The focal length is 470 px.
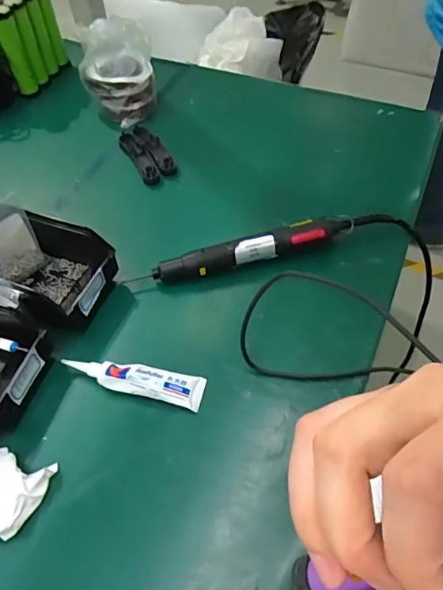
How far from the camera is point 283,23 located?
3.780 ft

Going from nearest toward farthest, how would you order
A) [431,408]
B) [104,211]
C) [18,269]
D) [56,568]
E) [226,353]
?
[431,408] < [56,568] < [226,353] < [18,269] < [104,211]

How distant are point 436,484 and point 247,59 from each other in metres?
1.054

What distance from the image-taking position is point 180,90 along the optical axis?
0.895m

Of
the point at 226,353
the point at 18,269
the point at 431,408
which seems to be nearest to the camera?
the point at 431,408

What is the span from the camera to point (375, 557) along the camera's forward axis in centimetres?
13.9

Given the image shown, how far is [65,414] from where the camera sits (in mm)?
485

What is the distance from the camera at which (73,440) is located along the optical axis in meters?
0.471

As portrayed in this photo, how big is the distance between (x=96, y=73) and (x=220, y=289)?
460 millimetres

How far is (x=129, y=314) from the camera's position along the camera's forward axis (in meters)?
0.566

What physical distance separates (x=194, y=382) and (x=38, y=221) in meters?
0.276

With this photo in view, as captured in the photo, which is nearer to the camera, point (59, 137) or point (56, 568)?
point (56, 568)

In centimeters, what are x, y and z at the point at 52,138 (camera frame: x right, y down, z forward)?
(-29.0, -26.9, 80.9)

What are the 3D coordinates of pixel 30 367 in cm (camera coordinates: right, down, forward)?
(-19.7, 7.5, 48.5)

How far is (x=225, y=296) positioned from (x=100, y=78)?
18.42 inches

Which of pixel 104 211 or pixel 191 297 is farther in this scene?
pixel 104 211

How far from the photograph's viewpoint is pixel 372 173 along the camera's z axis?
753mm

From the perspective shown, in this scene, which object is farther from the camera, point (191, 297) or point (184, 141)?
point (184, 141)

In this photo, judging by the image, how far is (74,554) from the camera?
1.339 ft

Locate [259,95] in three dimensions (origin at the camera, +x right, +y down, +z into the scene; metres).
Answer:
(0.067, -0.357, 0.841)

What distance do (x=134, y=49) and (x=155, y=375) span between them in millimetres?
592

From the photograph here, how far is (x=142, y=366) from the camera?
501 mm

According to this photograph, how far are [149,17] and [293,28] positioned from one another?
0.346m
